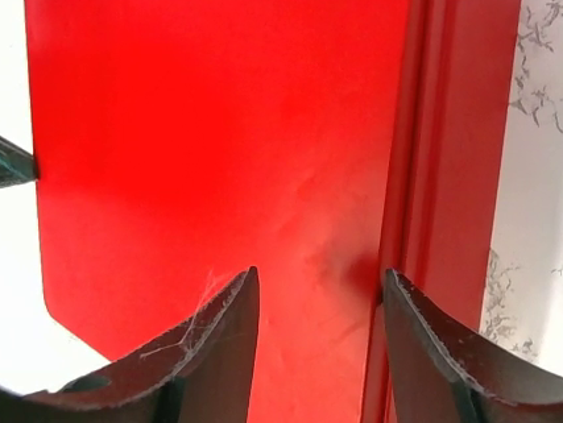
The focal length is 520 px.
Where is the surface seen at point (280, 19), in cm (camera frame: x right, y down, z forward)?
(0.0, -6.3, 16.8)

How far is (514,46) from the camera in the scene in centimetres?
18.7

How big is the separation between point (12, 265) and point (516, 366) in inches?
21.76

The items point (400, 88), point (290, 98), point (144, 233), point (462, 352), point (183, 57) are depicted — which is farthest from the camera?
point (144, 233)

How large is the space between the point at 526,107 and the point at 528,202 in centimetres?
3.6

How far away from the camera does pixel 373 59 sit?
0.146 m

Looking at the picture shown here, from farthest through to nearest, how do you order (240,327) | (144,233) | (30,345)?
(30,345) → (144,233) → (240,327)

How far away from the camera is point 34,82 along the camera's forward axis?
30.1 cm

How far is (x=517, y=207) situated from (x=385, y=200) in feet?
0.245

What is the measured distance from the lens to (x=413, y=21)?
0.459 feet

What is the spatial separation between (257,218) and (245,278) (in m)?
0.046

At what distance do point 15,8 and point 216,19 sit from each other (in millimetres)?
401

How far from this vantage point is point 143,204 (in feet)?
0.770

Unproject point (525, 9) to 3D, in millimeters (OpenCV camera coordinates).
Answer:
(91, -75, 184)

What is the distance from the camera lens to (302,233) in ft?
0.556

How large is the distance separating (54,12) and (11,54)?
277mm

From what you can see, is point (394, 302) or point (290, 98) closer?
point (394, 302)

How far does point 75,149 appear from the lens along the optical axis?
0.903 feet

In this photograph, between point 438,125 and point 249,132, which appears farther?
point 249,132

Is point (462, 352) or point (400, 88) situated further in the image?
point (400, 88)

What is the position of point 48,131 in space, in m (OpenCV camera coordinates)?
(-0.128, -0.045, 0.296)

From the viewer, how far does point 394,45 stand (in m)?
0.141

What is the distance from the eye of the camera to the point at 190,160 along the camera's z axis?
20.8 centimetres
